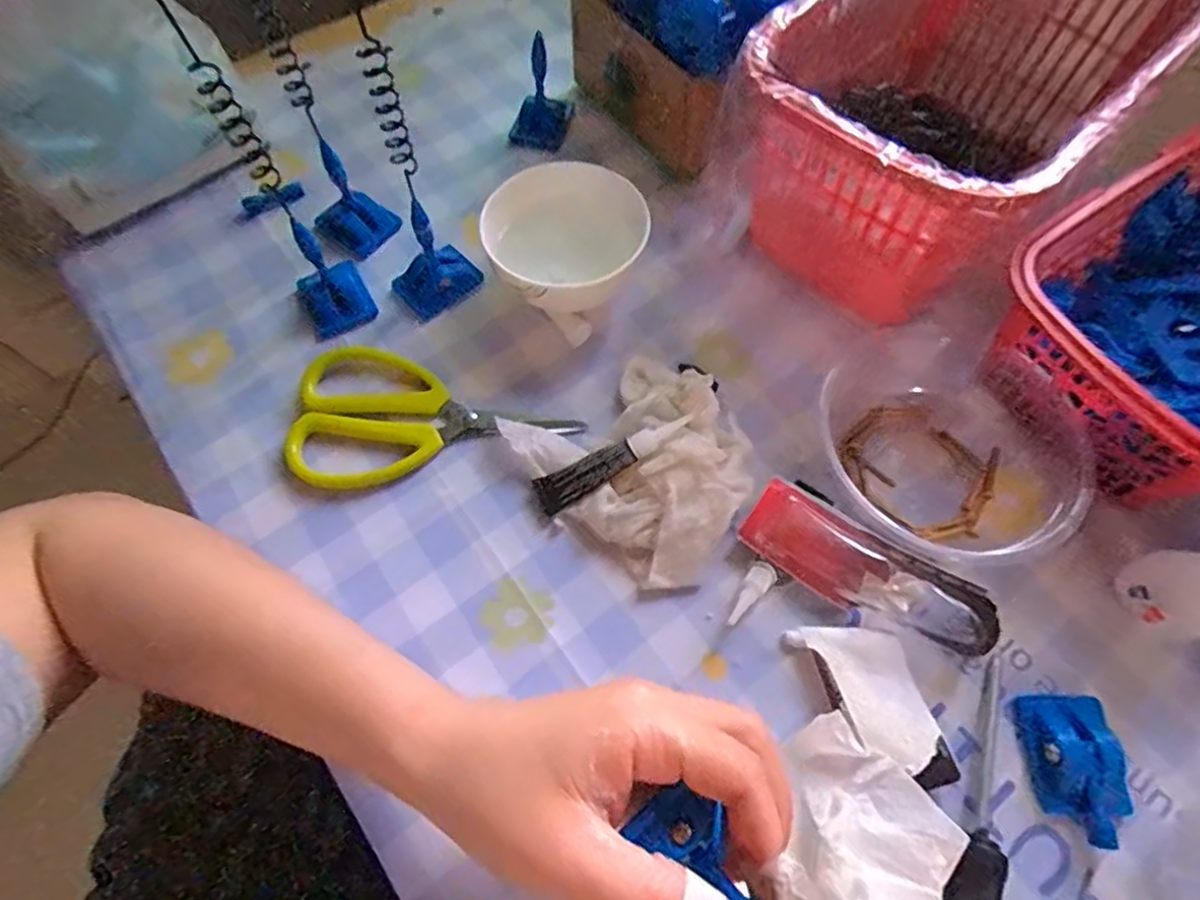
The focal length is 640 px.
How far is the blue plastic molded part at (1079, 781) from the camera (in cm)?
25.9
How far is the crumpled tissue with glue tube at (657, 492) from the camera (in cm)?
31.6
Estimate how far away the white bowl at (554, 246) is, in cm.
35.5
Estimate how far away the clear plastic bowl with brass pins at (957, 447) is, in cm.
31.2
